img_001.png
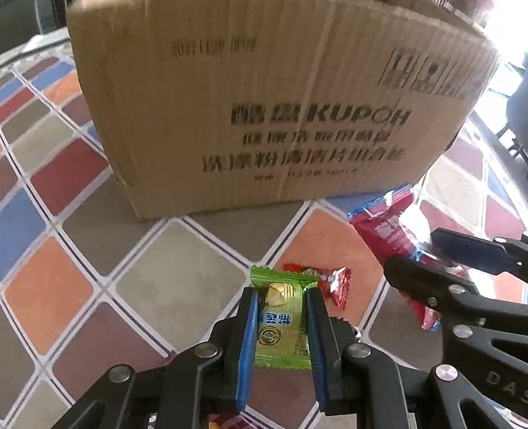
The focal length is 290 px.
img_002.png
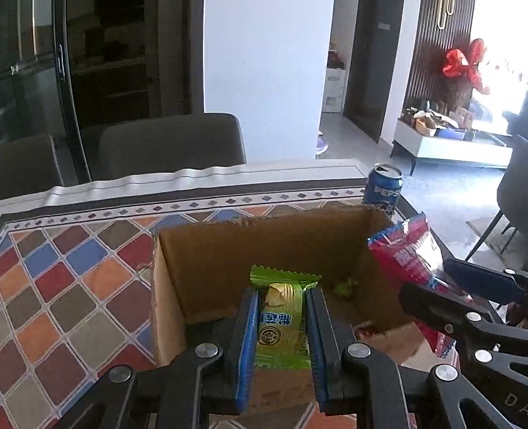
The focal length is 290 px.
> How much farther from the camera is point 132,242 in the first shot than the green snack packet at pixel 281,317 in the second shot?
8cm
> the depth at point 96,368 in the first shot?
14cm
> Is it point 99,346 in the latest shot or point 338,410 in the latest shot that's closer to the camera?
Point 338,410 in the latest shot
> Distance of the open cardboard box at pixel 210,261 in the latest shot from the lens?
29cm
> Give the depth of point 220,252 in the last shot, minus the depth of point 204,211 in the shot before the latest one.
8cm
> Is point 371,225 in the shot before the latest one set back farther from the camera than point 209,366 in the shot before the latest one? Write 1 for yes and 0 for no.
1
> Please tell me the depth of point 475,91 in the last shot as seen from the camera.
207cm
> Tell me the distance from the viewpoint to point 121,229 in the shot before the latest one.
19cm
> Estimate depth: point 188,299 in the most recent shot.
32cm
